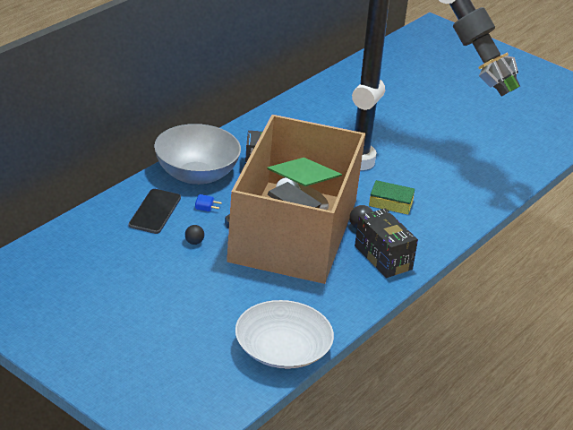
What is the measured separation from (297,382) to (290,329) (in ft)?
0.44

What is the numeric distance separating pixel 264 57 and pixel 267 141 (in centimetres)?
50.8

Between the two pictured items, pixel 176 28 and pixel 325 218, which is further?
pixel 176 28

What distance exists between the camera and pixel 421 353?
358.6 centimetres

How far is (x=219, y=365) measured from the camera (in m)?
2.20

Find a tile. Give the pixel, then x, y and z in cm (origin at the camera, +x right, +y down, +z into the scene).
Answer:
(304, 171), at (3.7, -8.8, 251.1)

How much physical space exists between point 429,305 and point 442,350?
7.93 inches

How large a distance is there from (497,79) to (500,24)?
2981 millimetres

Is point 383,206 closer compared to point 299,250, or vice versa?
point 299,250

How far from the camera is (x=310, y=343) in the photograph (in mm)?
2255

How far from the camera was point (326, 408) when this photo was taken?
132.82 inches

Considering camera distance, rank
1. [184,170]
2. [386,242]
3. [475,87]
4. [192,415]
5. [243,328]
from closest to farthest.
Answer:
[192,415], [243,328], [386,242], [184,170], [475,87]

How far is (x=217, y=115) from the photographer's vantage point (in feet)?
9.70

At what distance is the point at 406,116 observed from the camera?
9.665ft

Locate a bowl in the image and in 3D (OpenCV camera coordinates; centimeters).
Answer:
(284, 333), at (-0.4, 21.8, 227.3)

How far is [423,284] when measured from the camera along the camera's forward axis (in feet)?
7.98

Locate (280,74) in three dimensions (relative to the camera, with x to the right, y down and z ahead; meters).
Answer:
(-0.015, -0.352, 3.101)

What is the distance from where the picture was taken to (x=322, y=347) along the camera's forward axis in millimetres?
2229

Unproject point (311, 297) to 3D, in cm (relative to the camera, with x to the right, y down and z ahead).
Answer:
(4.7, 15.9, 237.0)
